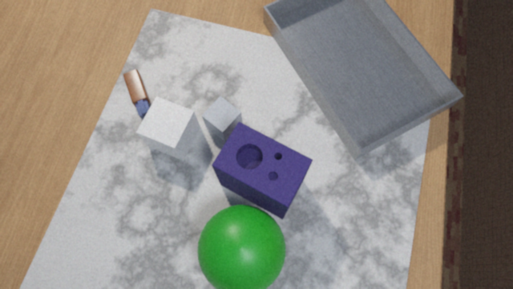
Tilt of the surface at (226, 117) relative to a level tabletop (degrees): 0
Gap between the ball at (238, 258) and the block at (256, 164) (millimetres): 7
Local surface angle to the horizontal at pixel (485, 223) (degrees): 90
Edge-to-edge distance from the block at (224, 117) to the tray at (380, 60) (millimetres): 75
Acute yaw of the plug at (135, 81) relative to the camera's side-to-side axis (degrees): 67
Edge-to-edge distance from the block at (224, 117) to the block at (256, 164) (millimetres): 17
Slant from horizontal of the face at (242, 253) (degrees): 9
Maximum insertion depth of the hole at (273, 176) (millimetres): 5
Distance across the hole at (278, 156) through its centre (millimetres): 6
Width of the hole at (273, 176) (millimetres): 7
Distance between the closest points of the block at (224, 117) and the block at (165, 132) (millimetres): 5
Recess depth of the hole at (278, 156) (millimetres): 10
